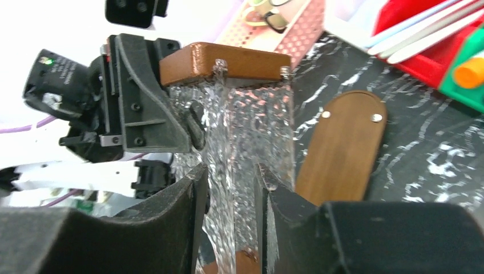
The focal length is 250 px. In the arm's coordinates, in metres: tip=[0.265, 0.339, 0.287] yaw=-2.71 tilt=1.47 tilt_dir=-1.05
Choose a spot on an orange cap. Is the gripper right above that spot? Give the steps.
Orange cap: at (469, 74)
Where the gripper would land: (370, 234)
Error right in the picture ≈ 0.157 m
Error up in the picture ≈ 0.125 m
Picture right, in the arm's axes = (cos(yaw), sin(yaw)) = (cos(-2.71), sin(-2.71)) = (-0.908, -0.418)
Picture up, in the arm's axes = (-sin(yaw), cos(yaw)) = (0.418, -0.908)
Move = error right · picture right + error up · picture up = 0.157 · (-0.908, -0.418) + 0.125 · (0.418, -0.908) = (-0.090, -0.179) m
Goal = tip + move = (0.265, 0.339) + (-0.090, -0.179) = (0.175, 0.160) m
Distance to move = √((-0.090)² + (-0.179)²) = 0.200 m
Lined up (within 0.02 m)? 0.200 ≥ 0.02, so no
